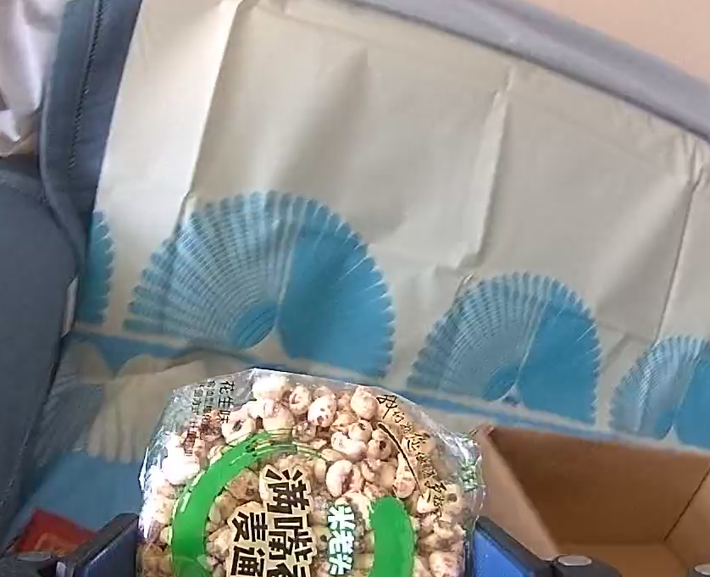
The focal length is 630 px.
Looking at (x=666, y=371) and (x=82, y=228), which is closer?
(x=82, y=228)

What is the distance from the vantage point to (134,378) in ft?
1.668

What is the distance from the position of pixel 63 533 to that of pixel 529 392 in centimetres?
53.0

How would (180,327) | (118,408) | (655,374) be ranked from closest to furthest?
(118,408)
(180,327)
(655,374)

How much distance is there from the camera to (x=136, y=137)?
22.11 inches

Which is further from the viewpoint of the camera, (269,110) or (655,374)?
(655,374)

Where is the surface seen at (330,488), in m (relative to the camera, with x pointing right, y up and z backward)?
(-0.005, -0.042, -0.127)

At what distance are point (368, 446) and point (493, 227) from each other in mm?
570

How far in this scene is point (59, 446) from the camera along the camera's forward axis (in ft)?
1.434

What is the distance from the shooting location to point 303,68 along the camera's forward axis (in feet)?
1.981

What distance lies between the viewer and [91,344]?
1.767ft

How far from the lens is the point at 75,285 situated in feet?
1.736

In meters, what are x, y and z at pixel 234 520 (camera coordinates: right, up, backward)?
(-0.025, -0.048, -0.123)

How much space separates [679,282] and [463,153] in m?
0.367

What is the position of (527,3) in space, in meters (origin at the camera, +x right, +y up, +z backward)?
(0.236, 0.392, -0.776)

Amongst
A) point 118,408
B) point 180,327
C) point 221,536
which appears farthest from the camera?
point 180,327

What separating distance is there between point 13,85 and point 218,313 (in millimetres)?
314

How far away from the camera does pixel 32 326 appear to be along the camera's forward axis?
402 millimetres

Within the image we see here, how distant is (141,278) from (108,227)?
64 mm

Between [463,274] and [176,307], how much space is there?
0.298 m

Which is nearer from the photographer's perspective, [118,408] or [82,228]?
[118,408]

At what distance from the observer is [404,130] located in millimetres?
642

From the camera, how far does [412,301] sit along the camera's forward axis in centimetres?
64.4
